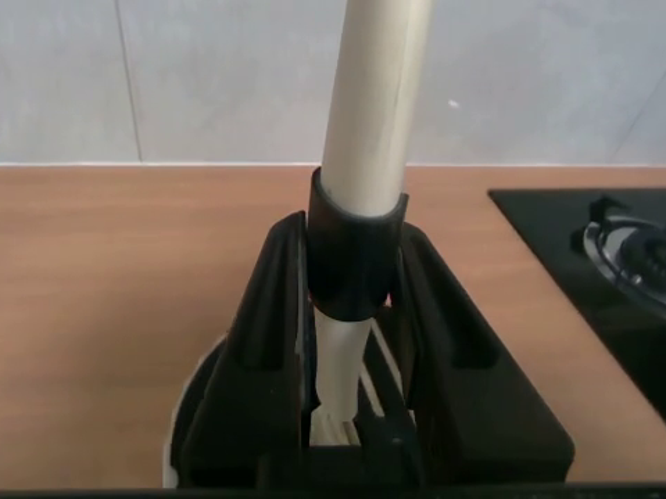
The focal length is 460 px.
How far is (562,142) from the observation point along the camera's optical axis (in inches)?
31.07

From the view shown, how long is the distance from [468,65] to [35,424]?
660 mm

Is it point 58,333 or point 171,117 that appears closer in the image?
point 58,333

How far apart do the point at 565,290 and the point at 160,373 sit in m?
0.452

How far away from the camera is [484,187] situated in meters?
0.702

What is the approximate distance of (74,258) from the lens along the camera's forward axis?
45.3cm

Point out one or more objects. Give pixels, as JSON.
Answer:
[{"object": "cream handle", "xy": [373, 96]}]

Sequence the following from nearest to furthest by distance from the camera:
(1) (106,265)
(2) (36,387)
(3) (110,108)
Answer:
1. (2) (36,387)
2. (1) (106,265)
3. (3) (110,108)

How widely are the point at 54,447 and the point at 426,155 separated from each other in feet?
2.039

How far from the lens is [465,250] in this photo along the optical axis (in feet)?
1.879

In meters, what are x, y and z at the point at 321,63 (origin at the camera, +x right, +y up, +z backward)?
(-0.015, 0.244, -0.590)

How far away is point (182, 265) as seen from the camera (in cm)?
47.4

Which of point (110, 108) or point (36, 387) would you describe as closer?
point (36, 387)

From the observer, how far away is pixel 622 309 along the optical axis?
51.5 centimetres

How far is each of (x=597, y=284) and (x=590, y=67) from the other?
1.211 ft

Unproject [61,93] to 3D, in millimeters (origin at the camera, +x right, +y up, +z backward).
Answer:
(-331, 191, -536)

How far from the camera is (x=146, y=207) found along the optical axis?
1.751 feet

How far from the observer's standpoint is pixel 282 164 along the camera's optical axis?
667 millimetres
